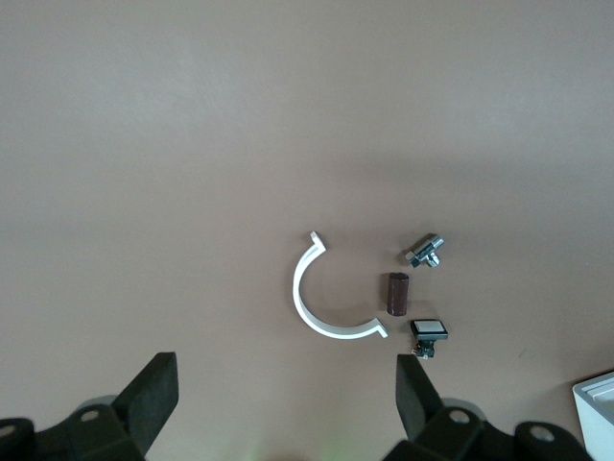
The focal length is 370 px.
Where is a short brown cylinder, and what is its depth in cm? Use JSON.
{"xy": [397, 294], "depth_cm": 56.4}
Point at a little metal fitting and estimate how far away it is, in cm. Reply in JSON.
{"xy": [424, 251], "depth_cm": 54.7}
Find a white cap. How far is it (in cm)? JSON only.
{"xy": [429, 333], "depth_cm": 57.1}
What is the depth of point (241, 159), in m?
0.52
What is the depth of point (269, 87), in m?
0.49
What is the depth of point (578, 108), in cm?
51.3
